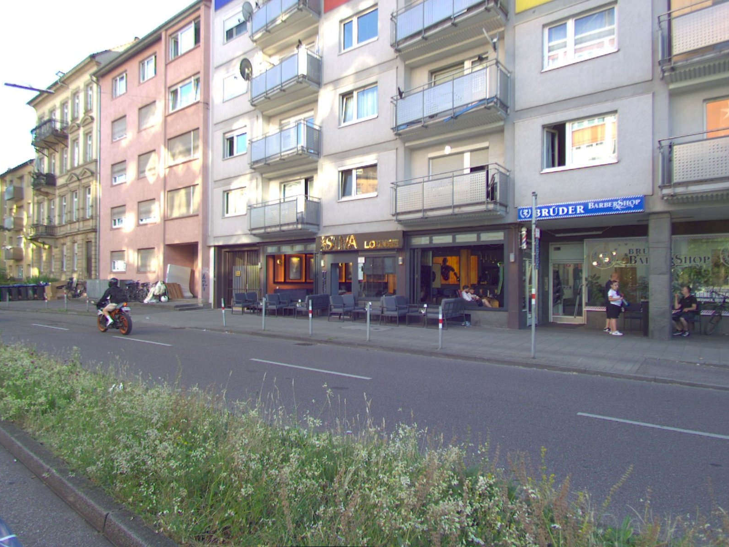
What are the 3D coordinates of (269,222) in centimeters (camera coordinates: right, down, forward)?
(-398, -205, 1870)

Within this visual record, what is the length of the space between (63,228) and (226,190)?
70.0 feet

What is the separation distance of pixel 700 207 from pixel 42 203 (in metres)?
44.3

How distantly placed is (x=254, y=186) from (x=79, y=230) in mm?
19519

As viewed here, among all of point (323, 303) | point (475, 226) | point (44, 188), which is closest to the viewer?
point (475, 226)

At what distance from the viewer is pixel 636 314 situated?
14255mm

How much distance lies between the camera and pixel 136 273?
27339 millimetres

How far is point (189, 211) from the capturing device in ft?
76.8

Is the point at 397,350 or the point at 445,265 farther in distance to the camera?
the point at 445,265

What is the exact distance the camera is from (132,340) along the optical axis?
12.0m

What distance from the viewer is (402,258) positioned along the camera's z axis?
1602cm

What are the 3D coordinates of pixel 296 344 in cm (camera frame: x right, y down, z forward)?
(-182, 185, 1212)

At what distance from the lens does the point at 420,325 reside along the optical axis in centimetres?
1503

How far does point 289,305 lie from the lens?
18819mm

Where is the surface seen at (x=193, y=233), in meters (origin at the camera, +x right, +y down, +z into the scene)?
(-8.94, -2.05, 23.13)

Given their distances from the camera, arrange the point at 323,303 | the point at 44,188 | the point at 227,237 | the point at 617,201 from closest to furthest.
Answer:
the point at 617,201
the point at 323,303
the point at 227,237
the point at 44,188

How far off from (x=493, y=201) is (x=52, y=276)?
3689cm

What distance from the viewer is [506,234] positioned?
1414cm

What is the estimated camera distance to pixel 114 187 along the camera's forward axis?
29.2 metres

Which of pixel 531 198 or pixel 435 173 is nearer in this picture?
pixel 531 198

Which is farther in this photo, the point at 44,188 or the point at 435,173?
the point at 44,188

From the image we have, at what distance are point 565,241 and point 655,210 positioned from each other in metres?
4.18

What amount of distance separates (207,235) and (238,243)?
2628 millimetres
